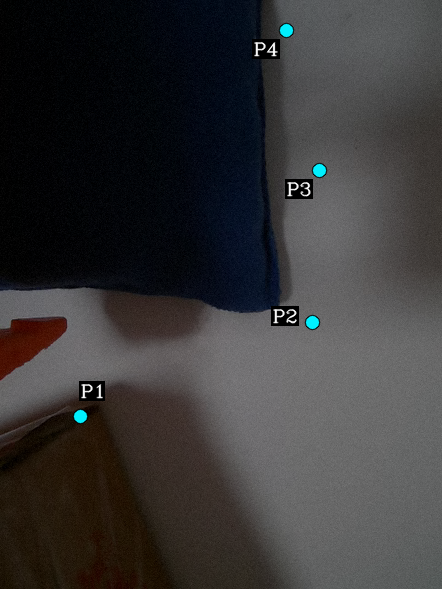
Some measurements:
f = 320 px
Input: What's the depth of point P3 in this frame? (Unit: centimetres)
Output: 7.6 cm
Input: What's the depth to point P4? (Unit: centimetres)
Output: 7.7 cm
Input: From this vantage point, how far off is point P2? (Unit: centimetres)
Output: 7.8 cm
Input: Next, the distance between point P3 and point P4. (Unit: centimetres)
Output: 3.5 cm
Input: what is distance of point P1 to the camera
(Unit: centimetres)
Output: 8.3 cm
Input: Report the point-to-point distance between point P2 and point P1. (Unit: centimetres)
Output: 6.4 cm
